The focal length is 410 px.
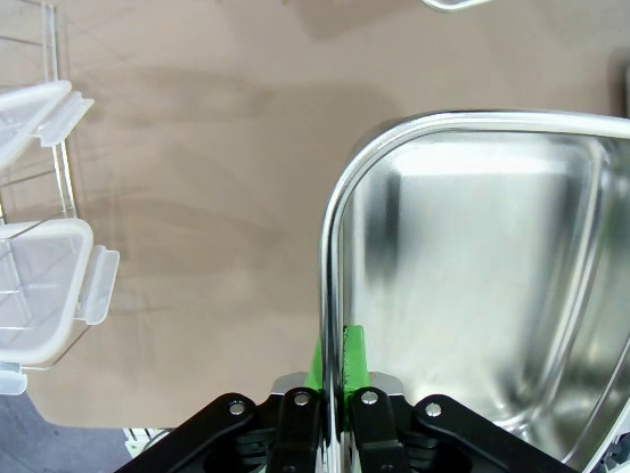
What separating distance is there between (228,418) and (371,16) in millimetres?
317

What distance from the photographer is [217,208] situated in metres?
0.35

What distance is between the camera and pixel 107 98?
309 mm

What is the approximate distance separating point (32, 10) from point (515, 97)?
0.46m

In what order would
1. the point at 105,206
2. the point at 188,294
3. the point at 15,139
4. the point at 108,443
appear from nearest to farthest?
the point at 15,139, the point at 105,206, the point at 188,294, the point at 108,443

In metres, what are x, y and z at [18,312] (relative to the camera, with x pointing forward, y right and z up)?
(0.356, -0.318, -0.081)

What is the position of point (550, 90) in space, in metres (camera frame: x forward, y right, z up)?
(0.333, 0.225, 0.140)

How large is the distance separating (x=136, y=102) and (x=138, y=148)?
0.04 meters

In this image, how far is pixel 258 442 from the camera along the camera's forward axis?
97mm

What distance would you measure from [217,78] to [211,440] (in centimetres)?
29.1

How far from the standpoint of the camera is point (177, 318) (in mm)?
375

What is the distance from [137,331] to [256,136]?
222 millimetres

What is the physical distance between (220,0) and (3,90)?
0.734 feet

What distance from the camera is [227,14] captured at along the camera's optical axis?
0.30m

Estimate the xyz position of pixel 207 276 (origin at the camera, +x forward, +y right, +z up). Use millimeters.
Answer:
(364, -97, -36)

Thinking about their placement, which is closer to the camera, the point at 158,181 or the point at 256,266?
the point at 158,181

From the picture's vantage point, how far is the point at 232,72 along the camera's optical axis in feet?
1.02

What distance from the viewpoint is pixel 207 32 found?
11.81 inches

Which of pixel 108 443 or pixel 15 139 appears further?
pixel 108 443

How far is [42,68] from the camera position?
29.3 cm

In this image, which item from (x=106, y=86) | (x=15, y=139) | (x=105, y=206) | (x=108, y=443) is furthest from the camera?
(x=108, y=443)

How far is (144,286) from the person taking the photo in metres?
0.36
